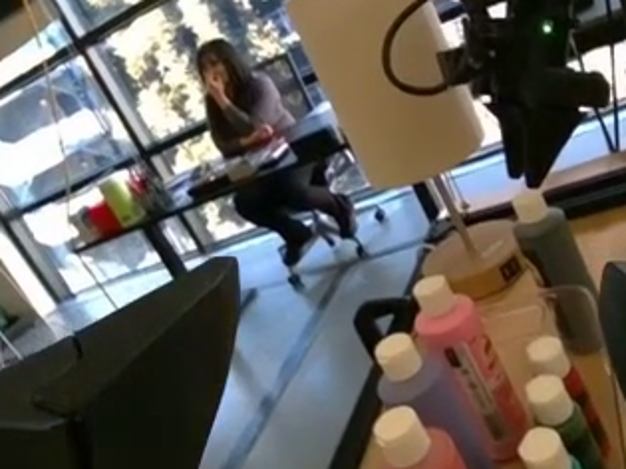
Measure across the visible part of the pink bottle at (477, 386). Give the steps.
True size ~ 16.9 cm
Opposite edges: (424, 279), (514, 458)
Size in the image = sqrt((514 - 424)**2 + (458 - 279)**2) = 200 px
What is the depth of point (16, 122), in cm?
435.8
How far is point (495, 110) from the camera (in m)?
0.593
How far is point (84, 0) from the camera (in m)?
3.923
